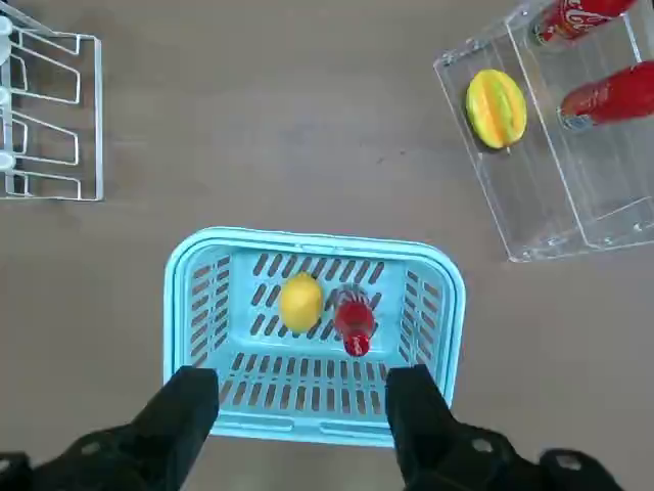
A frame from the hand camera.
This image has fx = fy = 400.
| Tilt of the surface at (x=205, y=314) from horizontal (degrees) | 85 deg |
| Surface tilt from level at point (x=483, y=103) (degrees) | 27 deg |
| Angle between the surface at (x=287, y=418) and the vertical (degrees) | 13 deg |
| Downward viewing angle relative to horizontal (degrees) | 82 deg |
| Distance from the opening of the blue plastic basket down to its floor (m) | 0.180 metres |
